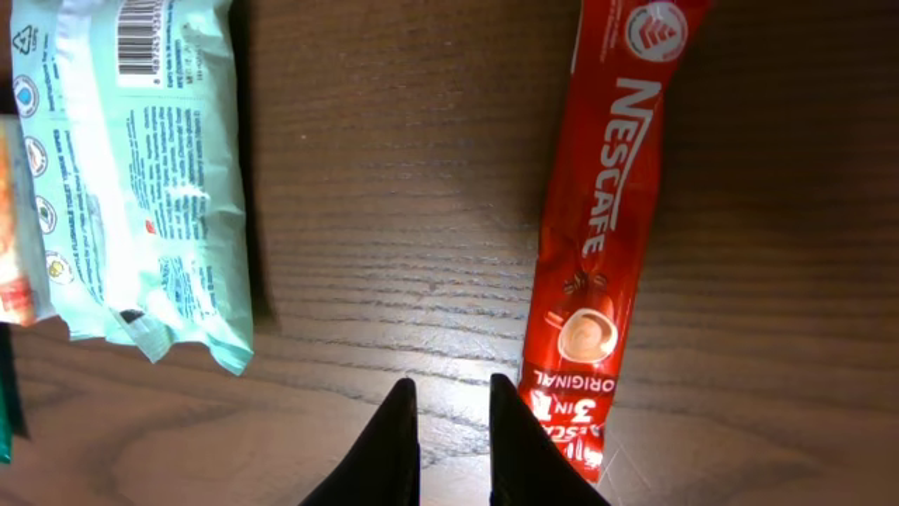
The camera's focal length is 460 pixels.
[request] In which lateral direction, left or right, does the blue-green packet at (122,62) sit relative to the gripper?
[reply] Left
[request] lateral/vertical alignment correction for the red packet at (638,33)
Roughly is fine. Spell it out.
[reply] Five centimetres to the right, seven centimetres up
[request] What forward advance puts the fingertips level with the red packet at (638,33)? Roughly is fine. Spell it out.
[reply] Five centimetres
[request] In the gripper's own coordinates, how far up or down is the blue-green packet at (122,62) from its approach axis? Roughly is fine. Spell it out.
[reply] Seven centimetres up
